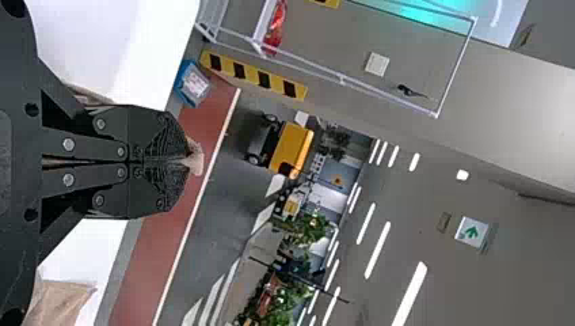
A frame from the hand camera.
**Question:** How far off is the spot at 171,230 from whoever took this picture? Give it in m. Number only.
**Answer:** 2.78

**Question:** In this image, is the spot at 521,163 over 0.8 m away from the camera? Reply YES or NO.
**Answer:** YES

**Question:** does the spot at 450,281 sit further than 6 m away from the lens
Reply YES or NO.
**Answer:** NO

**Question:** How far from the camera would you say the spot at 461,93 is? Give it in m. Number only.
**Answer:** 1.78

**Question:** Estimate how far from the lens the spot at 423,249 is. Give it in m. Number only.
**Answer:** 3.94

